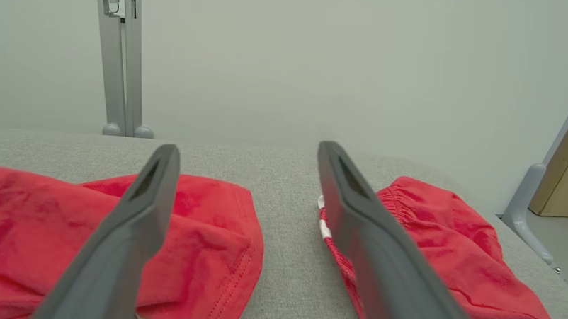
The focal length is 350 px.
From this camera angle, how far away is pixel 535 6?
71.4 cm

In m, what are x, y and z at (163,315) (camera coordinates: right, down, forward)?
(-0.077, 0.100, 0.226)

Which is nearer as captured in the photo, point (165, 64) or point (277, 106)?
point (165, 64)

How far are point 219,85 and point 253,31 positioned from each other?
0.130 meters

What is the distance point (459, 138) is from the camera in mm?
851

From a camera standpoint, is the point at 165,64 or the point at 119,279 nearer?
the point at 119,279

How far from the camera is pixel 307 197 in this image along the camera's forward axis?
383mm

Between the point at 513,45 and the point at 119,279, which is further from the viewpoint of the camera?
the point at 513,45

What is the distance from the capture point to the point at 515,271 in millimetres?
365

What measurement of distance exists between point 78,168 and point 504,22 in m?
0.805

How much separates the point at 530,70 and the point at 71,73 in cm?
95.6

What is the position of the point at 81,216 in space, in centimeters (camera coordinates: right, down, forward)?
(-13.5, 3.9, 22.2)

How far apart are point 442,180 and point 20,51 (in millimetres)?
765

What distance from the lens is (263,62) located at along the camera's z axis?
0.685 m

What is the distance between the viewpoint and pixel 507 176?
3.059 feet

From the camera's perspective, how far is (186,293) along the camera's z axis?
0.752ft

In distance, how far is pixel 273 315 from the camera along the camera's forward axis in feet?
0.838
